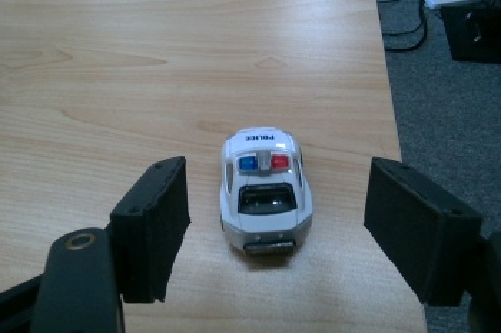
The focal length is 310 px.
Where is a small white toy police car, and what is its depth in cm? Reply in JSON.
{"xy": [265, 189], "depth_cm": 12.8}
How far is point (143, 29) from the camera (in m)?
0.24
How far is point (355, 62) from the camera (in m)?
0.21
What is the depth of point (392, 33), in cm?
114.8
